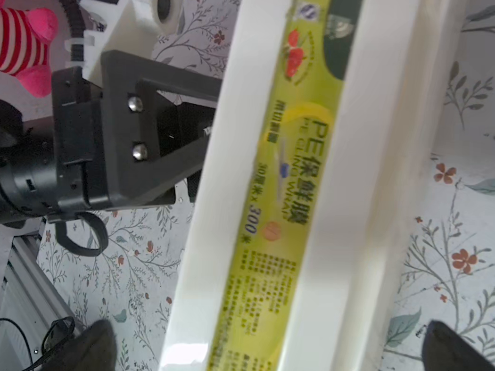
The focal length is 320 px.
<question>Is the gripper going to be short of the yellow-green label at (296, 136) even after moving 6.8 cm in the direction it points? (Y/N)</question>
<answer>N</answer>
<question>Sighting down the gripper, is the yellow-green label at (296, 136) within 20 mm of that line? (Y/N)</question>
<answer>N</answer>
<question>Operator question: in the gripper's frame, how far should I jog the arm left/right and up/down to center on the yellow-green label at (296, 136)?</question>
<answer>0.8 cm to the right, 4.8 cm up</answer>
